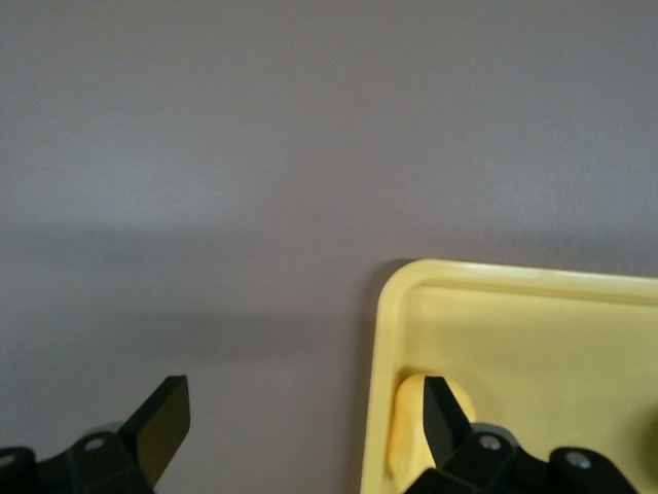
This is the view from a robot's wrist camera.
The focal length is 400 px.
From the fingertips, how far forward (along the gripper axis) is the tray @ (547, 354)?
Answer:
5.6 inches.
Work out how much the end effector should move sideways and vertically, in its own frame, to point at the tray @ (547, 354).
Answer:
Right 7.0 inches / down 1.2 inches.
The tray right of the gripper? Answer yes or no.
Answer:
Yes.
